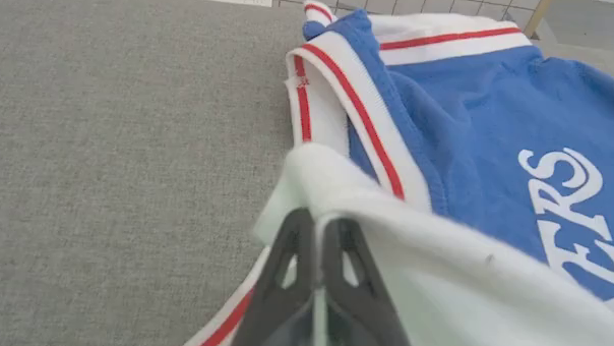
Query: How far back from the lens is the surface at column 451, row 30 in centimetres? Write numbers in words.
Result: twenty-nine centimetres
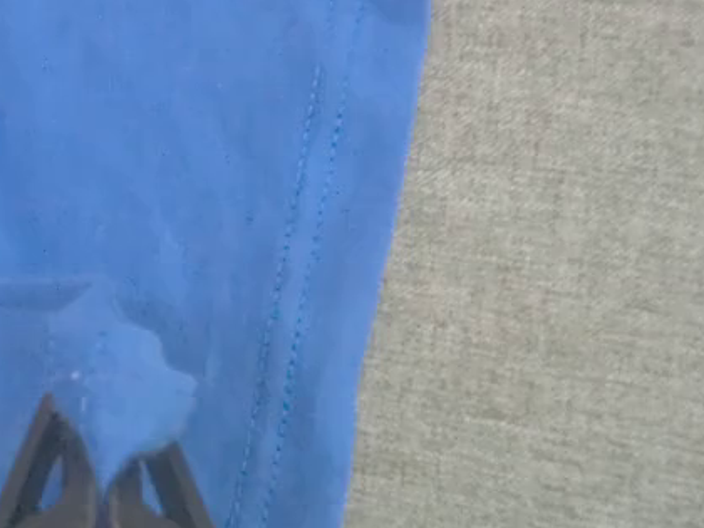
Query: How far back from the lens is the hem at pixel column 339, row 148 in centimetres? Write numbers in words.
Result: fifteen centimetres
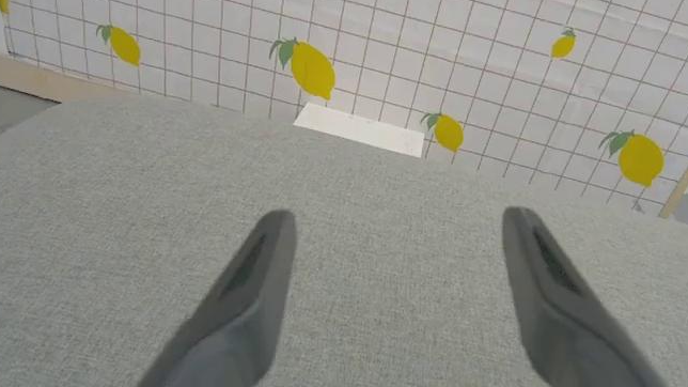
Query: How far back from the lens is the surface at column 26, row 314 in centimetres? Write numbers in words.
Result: twenty-four centimetres
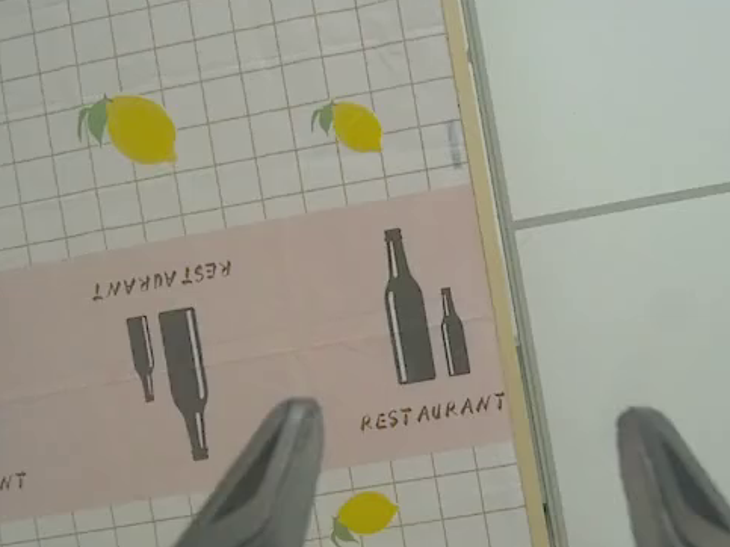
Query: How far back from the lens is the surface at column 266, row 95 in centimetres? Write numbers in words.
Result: ninety-four centimetres
